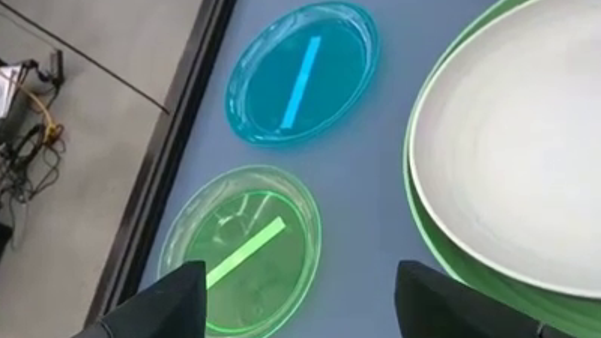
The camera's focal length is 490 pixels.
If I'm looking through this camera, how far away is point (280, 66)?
around 48.5 centimeters
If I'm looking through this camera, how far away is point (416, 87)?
around 39.6 centimeters
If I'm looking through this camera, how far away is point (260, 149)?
around 44.9 centimeters
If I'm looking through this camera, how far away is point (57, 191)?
around 222.9 centimeters
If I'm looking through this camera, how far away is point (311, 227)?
around 37.8 centimeters
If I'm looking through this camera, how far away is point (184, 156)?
around 50.0 centimeters
